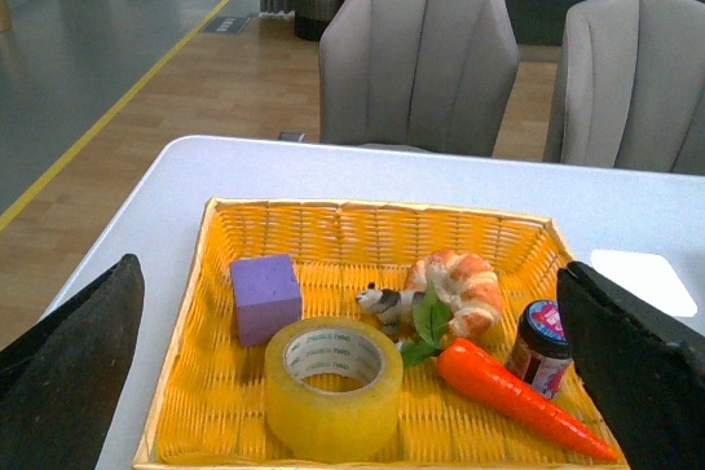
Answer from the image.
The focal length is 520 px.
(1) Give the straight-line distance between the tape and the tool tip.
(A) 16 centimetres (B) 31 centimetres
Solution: B
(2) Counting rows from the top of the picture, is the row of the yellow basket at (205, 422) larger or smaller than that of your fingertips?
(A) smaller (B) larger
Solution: B
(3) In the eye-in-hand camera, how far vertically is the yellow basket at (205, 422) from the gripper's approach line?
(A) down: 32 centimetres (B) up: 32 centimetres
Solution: A
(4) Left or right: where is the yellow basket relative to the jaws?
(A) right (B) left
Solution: B
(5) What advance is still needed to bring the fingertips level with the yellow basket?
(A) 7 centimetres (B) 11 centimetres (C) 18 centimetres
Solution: C
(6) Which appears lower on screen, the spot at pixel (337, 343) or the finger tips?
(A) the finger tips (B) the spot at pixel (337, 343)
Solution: B
